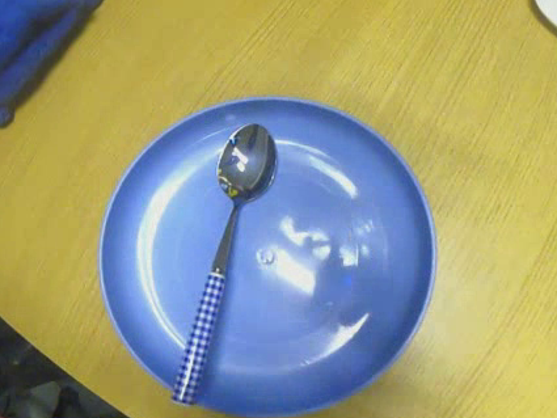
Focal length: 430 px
Taking depth into account, what's the distance between pixel [216, 216] and the blue plate @ [367, 338]? In cm, please. Leave out the unit. Answer: 11.6
Taking depth into account, what's the distance between pixel [444, 101] and pixel [472, 247]? In cm, please. Leave out the unit. Answer: 10.9
Taking depth into account, what's the distance between pixel [122, 171] and pixel [510, 252]? In cm, please. Leave out the unit. Answer: 25.1
